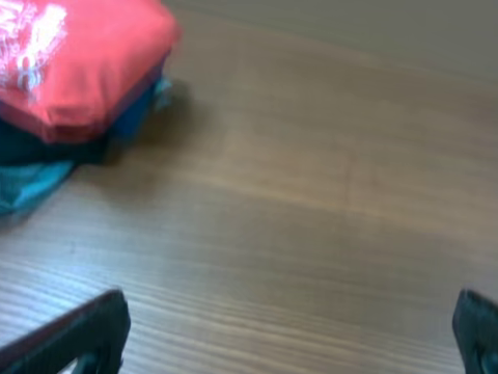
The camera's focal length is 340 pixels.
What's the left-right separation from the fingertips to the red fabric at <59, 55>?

That's 8.1 inches left.

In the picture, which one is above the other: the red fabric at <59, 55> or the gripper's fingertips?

In the picture, the red fabric at <59, 55> is above the gripper's fingertips.

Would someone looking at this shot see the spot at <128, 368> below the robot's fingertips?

Yes.

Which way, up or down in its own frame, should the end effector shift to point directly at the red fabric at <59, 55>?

The gripper should go up.

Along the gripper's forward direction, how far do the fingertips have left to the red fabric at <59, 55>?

The red fabric at <59, 55>: 9.5 inches.

